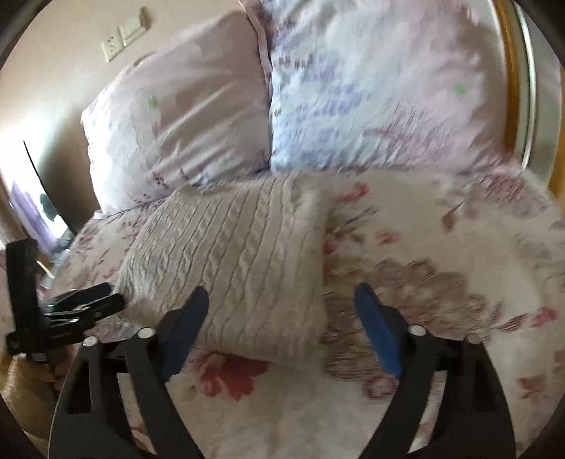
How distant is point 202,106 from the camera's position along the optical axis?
308 mm

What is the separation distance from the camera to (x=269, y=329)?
0.124 m

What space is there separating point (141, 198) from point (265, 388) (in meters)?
0.456

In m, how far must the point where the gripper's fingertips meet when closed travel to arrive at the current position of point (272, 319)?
0.022

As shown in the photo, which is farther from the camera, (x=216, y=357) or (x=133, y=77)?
(x=133, y=77)

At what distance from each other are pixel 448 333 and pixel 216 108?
0.420m

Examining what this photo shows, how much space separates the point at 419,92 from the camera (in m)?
0.212

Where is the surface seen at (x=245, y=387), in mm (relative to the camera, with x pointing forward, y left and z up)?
(133, 28, -122)

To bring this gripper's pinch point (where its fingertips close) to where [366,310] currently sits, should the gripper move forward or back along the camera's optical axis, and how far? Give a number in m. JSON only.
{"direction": "back", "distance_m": 0.038}

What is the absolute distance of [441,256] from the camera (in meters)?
0.172

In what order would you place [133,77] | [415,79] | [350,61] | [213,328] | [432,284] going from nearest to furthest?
1. [213,328]
2. [432,284]
3. [415,79]
4. [350,61]
5. [133,77]

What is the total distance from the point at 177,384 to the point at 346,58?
439mm

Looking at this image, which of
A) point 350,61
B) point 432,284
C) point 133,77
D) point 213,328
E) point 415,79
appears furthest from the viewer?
point 133,77

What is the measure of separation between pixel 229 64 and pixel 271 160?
0.622 ft

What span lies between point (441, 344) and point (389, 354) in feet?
0.073

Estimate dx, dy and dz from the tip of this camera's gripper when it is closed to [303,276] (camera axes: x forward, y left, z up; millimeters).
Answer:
(17, -13, 5)

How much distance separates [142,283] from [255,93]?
33.0 cm

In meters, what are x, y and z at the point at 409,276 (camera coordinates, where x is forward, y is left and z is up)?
(0.170, -0.115, -0.043)

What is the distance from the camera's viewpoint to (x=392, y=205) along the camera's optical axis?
9.65 inches

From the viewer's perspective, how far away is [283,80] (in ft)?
0.928

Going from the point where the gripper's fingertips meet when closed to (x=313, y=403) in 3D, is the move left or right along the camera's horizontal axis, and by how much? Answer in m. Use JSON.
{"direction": "right", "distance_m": 0.020}

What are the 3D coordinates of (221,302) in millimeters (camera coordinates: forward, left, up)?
(153, 45, -55)

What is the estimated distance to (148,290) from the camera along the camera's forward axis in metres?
0.176

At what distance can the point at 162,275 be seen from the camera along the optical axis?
0.591 ft

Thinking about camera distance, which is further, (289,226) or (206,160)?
(206,160)

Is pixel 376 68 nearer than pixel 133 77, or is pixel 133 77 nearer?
pixel 376 68

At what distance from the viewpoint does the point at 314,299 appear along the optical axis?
5.19 inches
